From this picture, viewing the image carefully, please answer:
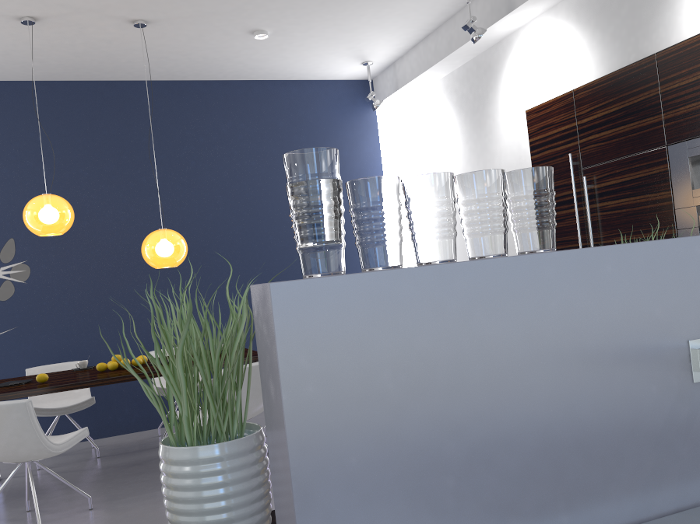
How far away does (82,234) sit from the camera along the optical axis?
6698 mm

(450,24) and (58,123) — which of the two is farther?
(58,123)

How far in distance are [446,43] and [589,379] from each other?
19.1 ft

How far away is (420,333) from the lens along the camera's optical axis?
86 centimetres

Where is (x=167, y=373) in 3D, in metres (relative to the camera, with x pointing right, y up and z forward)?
(-0.25, -0.16, 0.96)

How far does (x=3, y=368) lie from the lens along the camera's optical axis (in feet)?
20.9

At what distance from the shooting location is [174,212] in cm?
703

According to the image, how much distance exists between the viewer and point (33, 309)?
21.3 ft

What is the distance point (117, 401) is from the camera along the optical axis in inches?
265

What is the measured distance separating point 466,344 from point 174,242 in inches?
186

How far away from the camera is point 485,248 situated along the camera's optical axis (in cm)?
93

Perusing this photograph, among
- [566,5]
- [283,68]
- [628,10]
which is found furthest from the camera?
[283,68]

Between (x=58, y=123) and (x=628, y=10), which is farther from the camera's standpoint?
(x=58, y=123)

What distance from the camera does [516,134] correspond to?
19.6 ft

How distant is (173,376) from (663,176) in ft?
14.0

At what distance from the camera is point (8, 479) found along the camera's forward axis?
414cm

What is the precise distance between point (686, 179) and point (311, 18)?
326 cm

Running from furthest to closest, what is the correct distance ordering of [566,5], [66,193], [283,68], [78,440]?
[283,68], [66,193], [566,5], [78,440]

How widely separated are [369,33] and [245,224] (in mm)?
2320

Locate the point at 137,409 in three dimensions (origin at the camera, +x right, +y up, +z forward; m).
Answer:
(-2.10, -1.46, 6.78)

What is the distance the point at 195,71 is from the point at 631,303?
6.54m

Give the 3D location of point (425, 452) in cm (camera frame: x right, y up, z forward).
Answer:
(9, -24, 85)

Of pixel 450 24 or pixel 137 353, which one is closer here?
pixel 450 24
